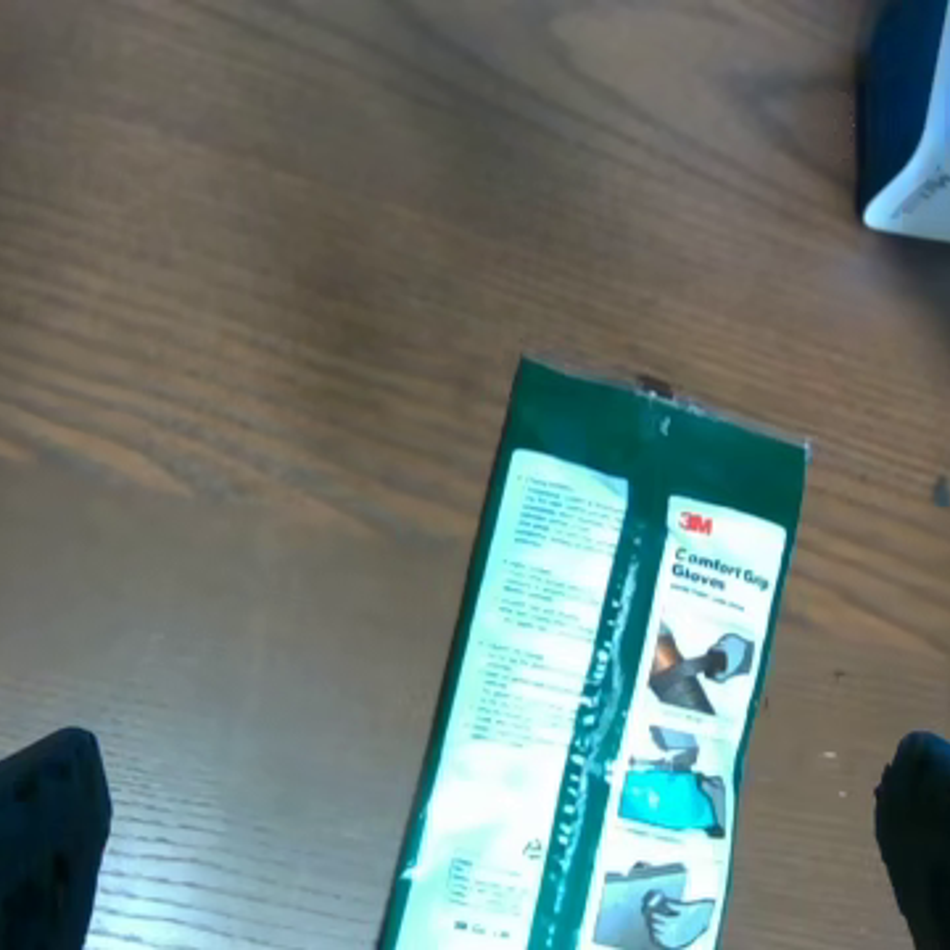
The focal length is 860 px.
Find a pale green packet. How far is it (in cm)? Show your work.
Location: (600, 697)
Edge pixels: (452, 652), (749, 723)
Size in pixels = sqrt((749 - 452)^2 + (723 - 652)^2) = 305 px
Real size ≈ 13.3 cm
Distance = focal length * real size / size in pixels = 860 * 13.3 / 305 = 37.5 cm
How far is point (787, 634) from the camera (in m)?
0.39
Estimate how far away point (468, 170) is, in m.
0.38
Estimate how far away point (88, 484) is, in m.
0.33
